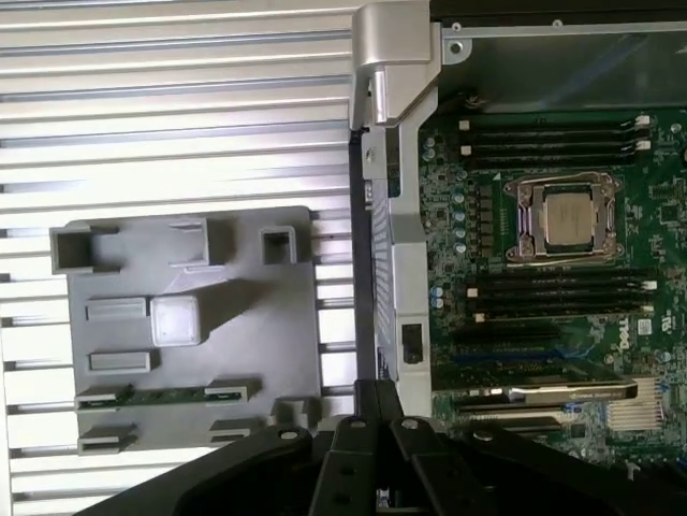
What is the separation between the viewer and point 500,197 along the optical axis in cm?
35.7

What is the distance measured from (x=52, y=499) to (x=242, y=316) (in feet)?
0.80

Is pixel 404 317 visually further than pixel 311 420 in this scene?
No

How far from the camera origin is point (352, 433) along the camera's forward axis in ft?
0.34

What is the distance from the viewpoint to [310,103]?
37.7 cm

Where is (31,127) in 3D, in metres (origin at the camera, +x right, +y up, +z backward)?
(-0.282, 0.123, -0.379)

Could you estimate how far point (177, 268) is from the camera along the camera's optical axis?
14.57 inches

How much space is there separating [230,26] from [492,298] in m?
0.33

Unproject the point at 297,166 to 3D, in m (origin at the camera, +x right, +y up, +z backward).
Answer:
(-0.040, 0.086, -0.377)

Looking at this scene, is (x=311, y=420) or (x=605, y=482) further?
(x=311, y=420)

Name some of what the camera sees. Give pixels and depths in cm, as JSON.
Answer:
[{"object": "grey holder tray", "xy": [216, 311], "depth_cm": 27.6}, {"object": "green circuit board", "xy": [473, 216], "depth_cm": 35.6}, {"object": "processor chip", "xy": [566, 216], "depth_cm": 35.0}, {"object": "memory stick", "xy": [165, 397], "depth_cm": 36.5}]

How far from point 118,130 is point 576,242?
16.22 inches

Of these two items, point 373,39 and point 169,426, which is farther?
point 169,426

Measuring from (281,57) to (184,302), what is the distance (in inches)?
9.96

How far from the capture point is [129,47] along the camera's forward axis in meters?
0.38

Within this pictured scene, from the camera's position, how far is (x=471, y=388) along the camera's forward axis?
11.39 inches

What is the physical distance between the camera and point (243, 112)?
0.38 m

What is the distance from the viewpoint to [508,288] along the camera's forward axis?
0.35m
